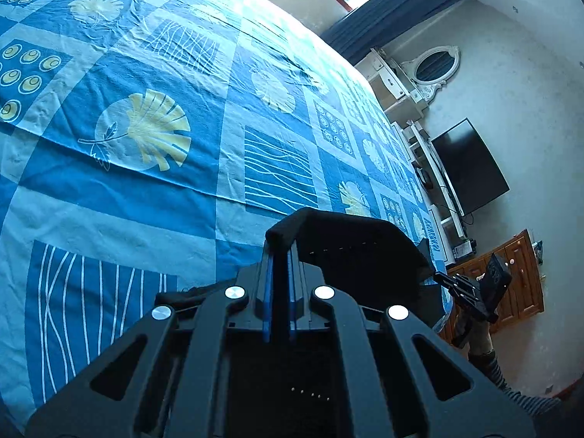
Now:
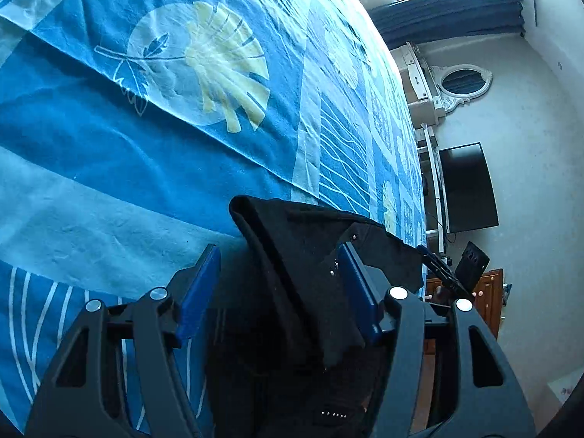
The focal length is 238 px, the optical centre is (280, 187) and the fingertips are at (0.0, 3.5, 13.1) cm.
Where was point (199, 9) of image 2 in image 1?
[133, 99]
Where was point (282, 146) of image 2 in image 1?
[204, 172]
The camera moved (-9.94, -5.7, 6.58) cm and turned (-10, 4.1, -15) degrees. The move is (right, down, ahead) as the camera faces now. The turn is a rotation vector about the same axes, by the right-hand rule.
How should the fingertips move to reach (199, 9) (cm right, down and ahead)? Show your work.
In image 1: (133, 99)
Lens distortion: too large to triangulate
Depth by eye ≈ 14.4 cm
Right of the camera ≈ -6.6 cm
Down from the camera ≈ -14.4 cm
Offset = (right, down, depth) - fingertips = (-6.6, -14.4, 14.4) - (0.0, 3.5, 13.1) = (-6.6, -17.9, 1.3) cm
Between the fingers? no
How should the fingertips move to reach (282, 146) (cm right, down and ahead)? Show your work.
In image 1: (204, 172)
Lens distortion: small
With the camera's turn undone = (204, 172) rotated by (10, -4.1, 15) degrees = (194, 106)
Disparity in x = 194 - 282 = -88 px
Pixels from centre = 194 - 280 = -86 px
Depth = (focal length * move right - pixels from centre * move ahead) / disparity = (238 * (-9.94) - (-86) * 6.58) / (-88) = (-2365.72 - (-565.88)) / (-88) = -1799.84 / (-88) = 20.5 cm
Right of the camera = (x - centre x) * depth / focal length = (282 - 280) * 20.5 / 238 = 0.2 cm
Down from the camera = (y - centre y) * depth / focal length = (146 - 187) * 20.5 / 238 = -3.5 cm
Offset = (right, down, depth) - fingertips = (0.2, -3.5, 20.5) - (0.0, 3.5, 13.1) = (0.2, -7.0, 7.4) cm
Between the fingers? no
